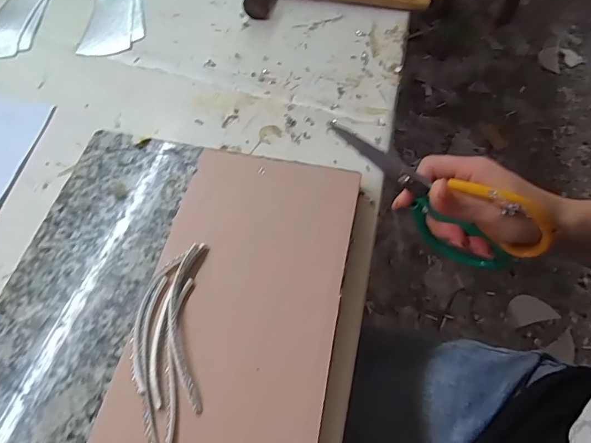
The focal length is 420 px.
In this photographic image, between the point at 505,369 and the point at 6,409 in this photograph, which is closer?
the point at 6,409

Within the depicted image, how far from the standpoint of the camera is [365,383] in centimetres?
42.7

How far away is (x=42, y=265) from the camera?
0.368 meters

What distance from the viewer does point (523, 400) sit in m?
0.402

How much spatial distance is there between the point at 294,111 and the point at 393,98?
4.60 inches

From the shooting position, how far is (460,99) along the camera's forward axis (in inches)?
54.64

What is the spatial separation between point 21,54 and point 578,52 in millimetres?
1833

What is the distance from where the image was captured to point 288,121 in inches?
18.09

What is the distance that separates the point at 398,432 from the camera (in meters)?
0.416

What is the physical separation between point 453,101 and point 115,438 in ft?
4.539

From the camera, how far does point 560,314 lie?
1069 millimetres

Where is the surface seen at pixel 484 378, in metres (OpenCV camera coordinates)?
(0.187, 0.154, 0.427)

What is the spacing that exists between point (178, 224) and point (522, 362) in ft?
1.209

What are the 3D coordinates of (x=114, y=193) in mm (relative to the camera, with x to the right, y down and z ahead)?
(-172, -28, 398)

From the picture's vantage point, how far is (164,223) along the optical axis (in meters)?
0.383

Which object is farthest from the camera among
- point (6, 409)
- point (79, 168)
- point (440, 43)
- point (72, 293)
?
point (440, 43)

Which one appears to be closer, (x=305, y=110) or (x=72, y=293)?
(x=72, y=293)

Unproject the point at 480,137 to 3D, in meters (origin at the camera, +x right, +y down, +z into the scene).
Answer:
(0.598, -0.276, 1.327)

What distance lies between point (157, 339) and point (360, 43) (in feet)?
1.350

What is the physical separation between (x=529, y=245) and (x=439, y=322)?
79.8 centimetres

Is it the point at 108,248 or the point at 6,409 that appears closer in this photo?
the point at 6,409

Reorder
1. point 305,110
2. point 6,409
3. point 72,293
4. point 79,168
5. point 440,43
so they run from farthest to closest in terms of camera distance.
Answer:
1. point 440,43
2. point 305,110
3. point 79,168
4. point 72,293
5. point 6,409

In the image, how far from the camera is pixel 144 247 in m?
0.373
